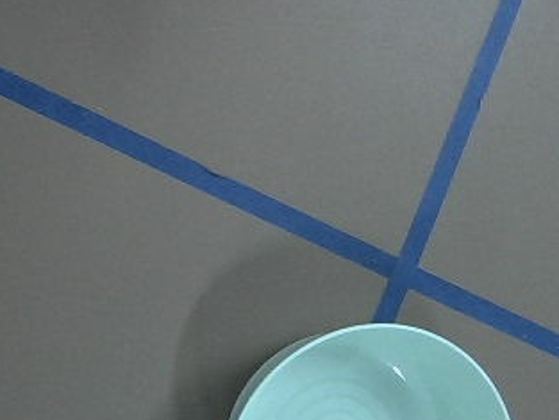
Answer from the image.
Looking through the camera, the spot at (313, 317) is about 0.354 metres away.
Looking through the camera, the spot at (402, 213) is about 0.363 metres away.
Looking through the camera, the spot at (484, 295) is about 0.375 metres away.
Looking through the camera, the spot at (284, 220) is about 0.348 metres away.
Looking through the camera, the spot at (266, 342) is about 0.349 metres away.
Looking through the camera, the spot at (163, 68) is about 0.333 metres away.
